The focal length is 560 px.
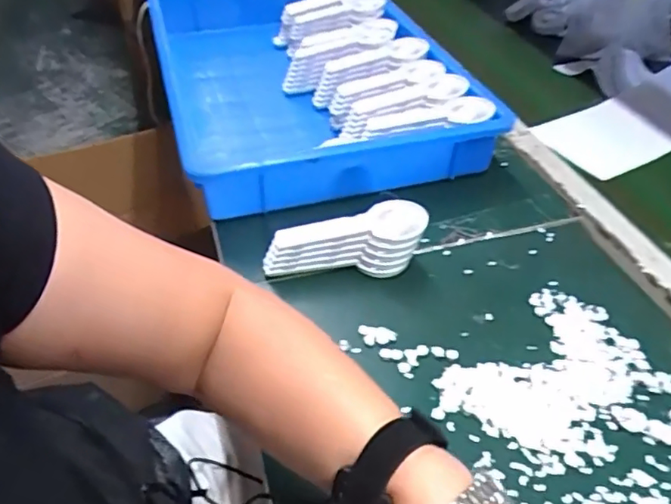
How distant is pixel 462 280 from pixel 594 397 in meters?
0.16

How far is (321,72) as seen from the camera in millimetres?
788

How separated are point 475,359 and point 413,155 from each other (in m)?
0.24

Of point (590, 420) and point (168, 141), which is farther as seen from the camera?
point (168, 141)

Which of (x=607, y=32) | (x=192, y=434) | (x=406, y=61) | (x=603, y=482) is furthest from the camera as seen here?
(x=607, y=32)

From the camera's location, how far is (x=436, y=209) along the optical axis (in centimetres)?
62.9

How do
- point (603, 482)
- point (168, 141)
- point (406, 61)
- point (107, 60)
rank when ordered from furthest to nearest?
1. point (107, 60)
2. point (168, 141)
3. point (406, 61)
4. point (603, 482)

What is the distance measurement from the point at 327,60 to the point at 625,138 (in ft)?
1.54

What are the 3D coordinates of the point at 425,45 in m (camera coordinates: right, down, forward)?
(0.123, -0.282, 0.769)

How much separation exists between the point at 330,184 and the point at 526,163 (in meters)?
0.27

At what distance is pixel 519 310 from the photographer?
52.7 centimetres

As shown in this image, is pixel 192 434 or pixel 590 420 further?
pixel 192 434

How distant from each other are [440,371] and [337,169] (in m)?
0.26

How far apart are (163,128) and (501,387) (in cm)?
104.3

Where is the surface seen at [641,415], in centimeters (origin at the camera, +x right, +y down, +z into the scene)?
(24.3, 13.0, 44.2)

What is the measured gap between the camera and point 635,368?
47.6 cm

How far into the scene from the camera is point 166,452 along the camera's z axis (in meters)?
0.47

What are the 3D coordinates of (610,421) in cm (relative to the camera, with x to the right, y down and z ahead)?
(21.7, 13.3, 43.9)

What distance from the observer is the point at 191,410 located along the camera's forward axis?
1.984 feet

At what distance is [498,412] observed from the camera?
1.441 ft

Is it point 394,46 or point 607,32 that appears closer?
point 394,46

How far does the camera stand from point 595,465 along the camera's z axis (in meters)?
0.41

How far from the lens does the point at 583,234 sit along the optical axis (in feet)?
2.01
